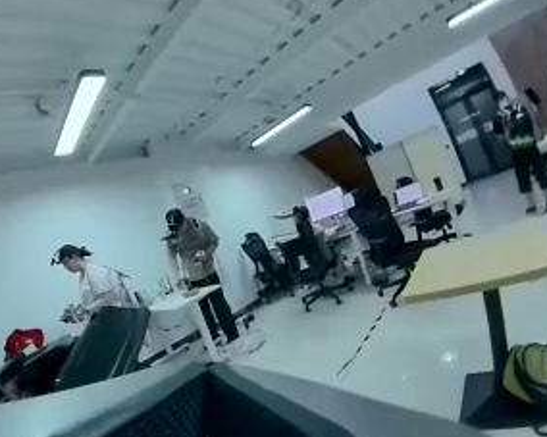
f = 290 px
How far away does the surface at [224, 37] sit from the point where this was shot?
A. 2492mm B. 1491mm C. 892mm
A
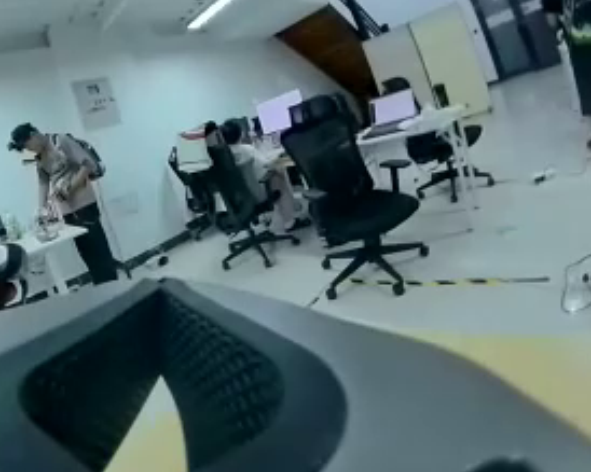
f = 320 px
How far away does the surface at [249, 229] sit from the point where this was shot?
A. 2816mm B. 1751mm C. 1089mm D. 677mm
A
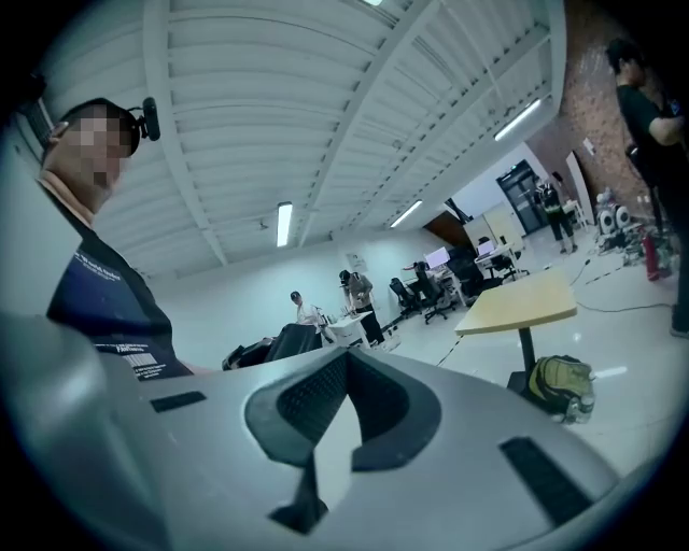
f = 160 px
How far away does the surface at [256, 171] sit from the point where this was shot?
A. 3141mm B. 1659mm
B
